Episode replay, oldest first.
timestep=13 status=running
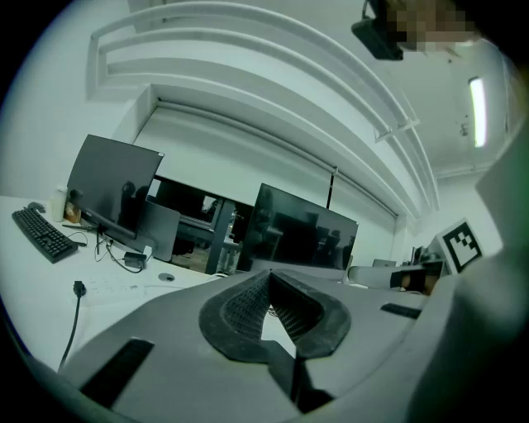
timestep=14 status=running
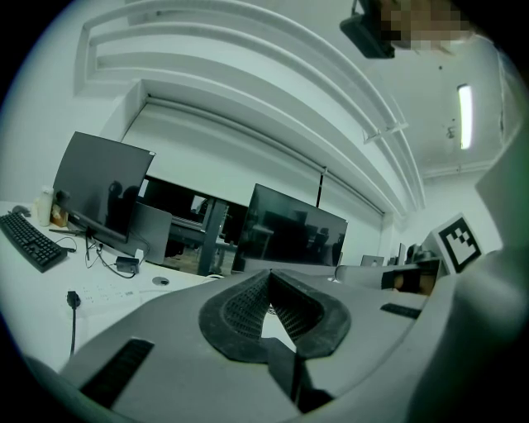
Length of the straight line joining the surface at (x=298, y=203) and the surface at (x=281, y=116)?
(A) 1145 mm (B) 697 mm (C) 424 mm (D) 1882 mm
(B)
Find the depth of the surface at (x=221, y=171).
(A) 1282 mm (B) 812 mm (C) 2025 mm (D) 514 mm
(B)
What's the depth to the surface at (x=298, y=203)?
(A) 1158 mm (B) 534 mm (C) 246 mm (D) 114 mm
(B)
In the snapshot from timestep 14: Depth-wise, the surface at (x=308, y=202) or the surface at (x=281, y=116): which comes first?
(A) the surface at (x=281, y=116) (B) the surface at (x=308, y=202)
(A)
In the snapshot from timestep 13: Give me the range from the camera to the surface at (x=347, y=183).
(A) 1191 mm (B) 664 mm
(A)
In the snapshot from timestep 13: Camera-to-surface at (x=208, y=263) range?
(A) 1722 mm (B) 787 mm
(B)
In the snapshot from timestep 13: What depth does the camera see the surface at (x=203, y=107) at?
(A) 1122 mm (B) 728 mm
(B)
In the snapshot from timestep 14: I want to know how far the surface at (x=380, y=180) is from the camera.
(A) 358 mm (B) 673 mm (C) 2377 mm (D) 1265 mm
(D)
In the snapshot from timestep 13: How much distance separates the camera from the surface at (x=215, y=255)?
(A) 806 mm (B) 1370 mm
(A)
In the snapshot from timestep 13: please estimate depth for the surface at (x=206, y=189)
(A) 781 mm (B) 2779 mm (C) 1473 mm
(A)
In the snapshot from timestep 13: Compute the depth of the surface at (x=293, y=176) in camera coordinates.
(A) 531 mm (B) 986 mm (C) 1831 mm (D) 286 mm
(B)
